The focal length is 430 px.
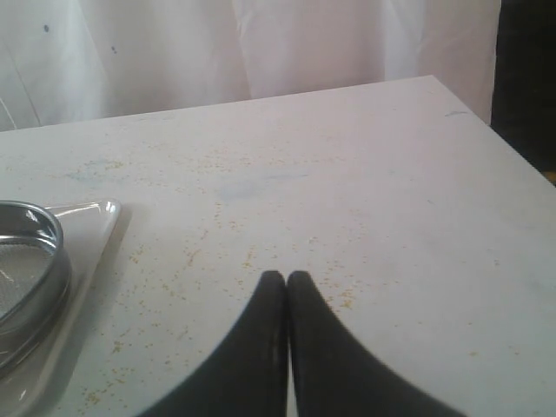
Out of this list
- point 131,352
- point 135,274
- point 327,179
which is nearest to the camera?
point 131,352

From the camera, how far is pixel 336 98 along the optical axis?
2.179ft

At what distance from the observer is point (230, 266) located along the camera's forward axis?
1.222 feet

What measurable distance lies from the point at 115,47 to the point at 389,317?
0.623 m

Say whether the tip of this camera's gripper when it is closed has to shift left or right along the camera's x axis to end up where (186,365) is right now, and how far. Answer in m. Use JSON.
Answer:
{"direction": "left", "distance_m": 0.064}

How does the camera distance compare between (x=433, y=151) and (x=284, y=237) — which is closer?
(x=284, y=237)

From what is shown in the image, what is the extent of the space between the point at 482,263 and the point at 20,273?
0.396 metres

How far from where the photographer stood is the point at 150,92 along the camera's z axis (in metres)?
0.751

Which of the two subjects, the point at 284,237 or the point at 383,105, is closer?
the point at 284,237

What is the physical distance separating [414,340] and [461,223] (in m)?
0.139

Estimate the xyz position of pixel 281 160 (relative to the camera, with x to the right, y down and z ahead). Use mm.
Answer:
(5, -37, 521)

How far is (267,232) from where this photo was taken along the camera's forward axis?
40.6cm

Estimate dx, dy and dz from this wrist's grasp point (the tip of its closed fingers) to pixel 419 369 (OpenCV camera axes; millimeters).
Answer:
(88, 79, 152)

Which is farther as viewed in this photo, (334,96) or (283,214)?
(334,96)

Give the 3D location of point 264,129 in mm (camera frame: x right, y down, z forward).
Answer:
(-18, -86, 600)

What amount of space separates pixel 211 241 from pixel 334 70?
0.459 meters

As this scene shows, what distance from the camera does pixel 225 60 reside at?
0.731 metres

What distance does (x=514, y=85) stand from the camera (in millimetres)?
759

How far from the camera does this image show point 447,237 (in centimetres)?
37.1

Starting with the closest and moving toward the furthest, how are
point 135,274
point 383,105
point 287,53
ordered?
point 135,274
point 383,105
point 287,53

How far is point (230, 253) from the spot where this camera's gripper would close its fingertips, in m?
0.271

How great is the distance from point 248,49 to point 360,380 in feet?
2.340

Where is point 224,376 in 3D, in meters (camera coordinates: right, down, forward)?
(-0.009, 0.030, 0.070)

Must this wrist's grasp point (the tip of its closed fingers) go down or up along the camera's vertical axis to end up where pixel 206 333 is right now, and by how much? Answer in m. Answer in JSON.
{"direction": "down", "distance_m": 0.071}

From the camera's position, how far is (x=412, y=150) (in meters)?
0.504

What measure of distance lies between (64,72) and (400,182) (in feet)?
1.932

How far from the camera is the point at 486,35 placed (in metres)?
0.718
